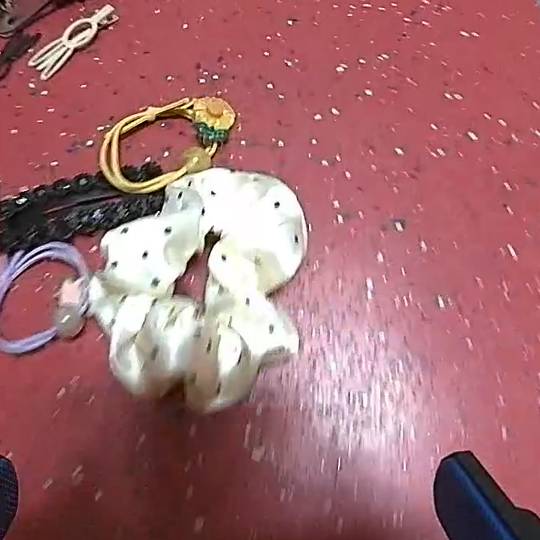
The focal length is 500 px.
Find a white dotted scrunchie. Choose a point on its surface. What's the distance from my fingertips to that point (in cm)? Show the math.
Where the fingertips would meet: pixel (226, 455), depth ≈ 12.9 cm
White dotted scrunchie: pixel (167, 339), depth ≈ 15.1 cm
Ahead = object depth − fingertip depth = 15.1 − 12.9 = 2.2 cm
Right of the fingertips ≈ -1.8 cm
Down from the fingertips ≈ -3.0 cm
Straight-line distance = √(ahead² + right² + down²) = √(2.2² + (-1.8)² + (-3.0)²) = 4.1 cm
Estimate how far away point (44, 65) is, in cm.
22.8
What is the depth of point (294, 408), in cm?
18.4
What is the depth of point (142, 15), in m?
0.23
